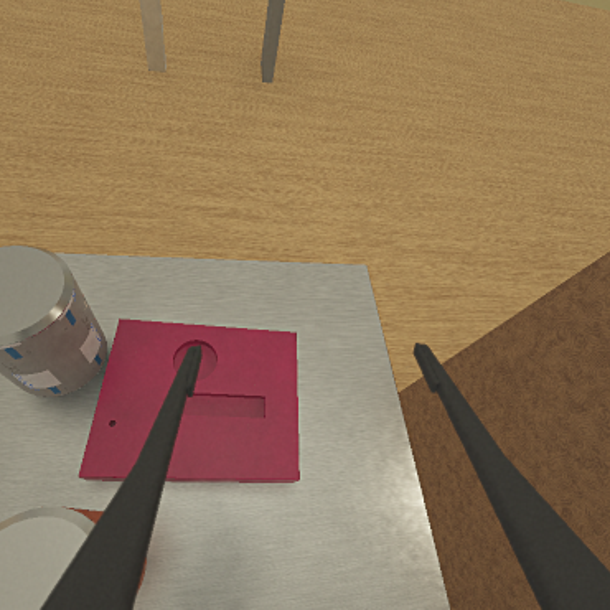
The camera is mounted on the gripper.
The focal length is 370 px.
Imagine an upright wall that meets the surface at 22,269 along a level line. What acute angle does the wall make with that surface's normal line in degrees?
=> Approx. 0°
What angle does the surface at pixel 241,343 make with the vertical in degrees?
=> Approx. 90°
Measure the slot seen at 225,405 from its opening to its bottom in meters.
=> Approx. 0.007 m
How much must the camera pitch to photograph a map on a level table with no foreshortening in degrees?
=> Approx. 33°
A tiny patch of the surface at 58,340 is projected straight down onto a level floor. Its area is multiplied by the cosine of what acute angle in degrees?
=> Approx. 90°
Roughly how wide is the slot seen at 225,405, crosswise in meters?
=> Approx. 0.018 m
